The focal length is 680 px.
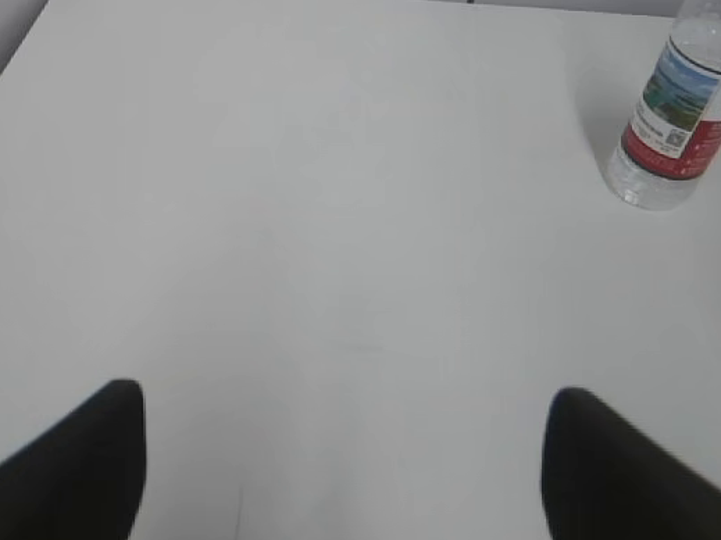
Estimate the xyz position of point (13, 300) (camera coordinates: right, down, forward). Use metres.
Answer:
(-0.210, 0.018, 0.411)

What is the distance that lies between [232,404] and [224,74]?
31.8 cm

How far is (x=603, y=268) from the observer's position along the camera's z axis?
470 mm

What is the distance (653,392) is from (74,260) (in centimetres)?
36.3

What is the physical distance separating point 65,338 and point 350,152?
9.73 inches

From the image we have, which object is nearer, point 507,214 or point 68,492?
point 68,492

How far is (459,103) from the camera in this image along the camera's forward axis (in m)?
0.581

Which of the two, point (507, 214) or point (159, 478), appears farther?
point (507, 214)

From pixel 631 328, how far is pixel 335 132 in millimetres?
260

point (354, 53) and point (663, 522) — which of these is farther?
point (354, 53)

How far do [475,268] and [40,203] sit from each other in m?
0.300

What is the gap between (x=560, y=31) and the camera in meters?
0.671

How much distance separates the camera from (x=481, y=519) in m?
0.353

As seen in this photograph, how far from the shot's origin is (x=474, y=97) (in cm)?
58.8

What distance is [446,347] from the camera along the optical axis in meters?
0.418

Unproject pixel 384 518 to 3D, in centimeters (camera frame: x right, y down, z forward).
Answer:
(1.2, 12.3, 34.9)

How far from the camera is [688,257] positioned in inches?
19.04

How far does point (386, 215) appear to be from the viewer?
0.485m

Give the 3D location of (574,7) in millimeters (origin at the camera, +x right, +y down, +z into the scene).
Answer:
(229, -282, 731)

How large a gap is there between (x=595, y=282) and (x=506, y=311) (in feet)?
0.228

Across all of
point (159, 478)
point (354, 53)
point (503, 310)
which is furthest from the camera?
point (354, 53)

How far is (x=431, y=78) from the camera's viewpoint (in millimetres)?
602

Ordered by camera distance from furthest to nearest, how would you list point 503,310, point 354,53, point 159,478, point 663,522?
point 354,53 > point 503,310 > point 159,478 > point 663,522
